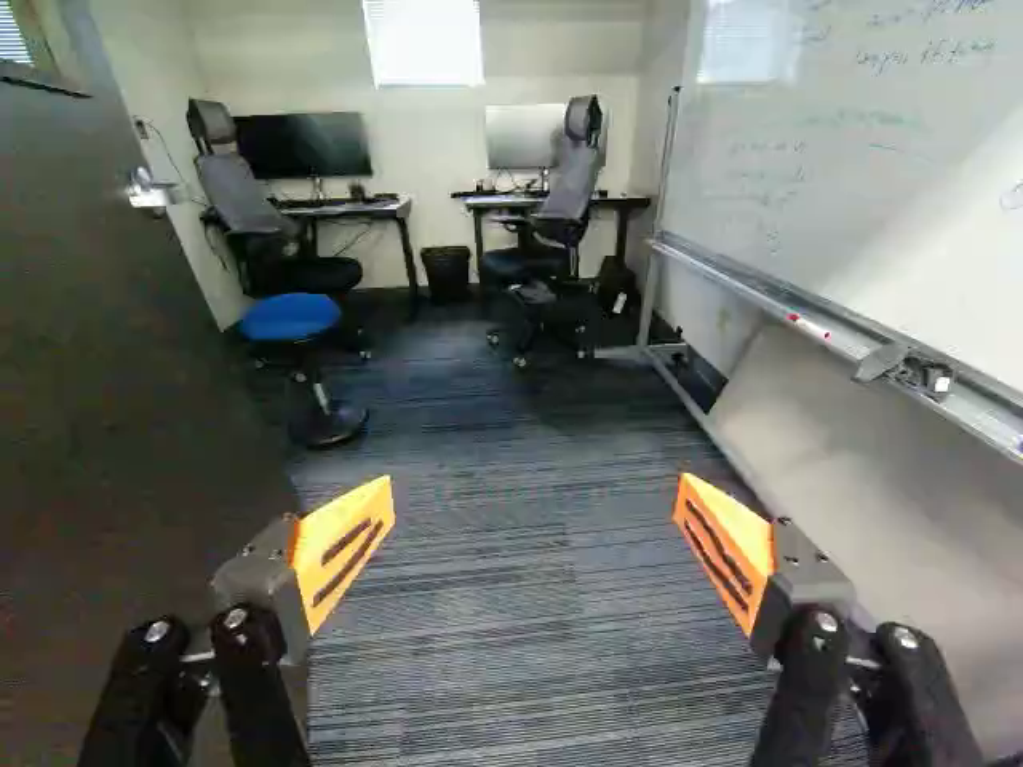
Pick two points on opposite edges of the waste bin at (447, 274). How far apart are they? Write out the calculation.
Real size: about 31.0 cm
Edges: (427, 274), (467, 274)
Apparent size = 467 - 427 = 40 px
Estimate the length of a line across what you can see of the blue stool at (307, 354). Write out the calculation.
Real size: about 60.3 cm
Edges: (279, 296), (348, 439)
Apparent size = sqrt((348 - 279)^2 + (439 - 296)^2) = 159 px
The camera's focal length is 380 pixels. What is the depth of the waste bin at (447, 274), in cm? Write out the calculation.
Depth = focal length * real size / apparent size = 380 * 31.0 / 40 = 294.5 cm
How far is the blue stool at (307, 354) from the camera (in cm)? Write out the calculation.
Depth = focal length * real size / apparent size = 380 * 60.3 / 159 = 144.1 cm
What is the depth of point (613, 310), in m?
2.77
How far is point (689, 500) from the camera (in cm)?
17.0
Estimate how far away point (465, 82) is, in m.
2.54
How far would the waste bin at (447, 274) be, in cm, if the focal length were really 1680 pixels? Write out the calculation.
Depth = focal length * real size / apparent size = 1680 * 31.0 / 40 = 1302.0 cm
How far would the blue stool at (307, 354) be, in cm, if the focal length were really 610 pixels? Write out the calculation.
Depth = focal length * real size / apparent size = 610 * 60.3 / 159 = 231.3 cm
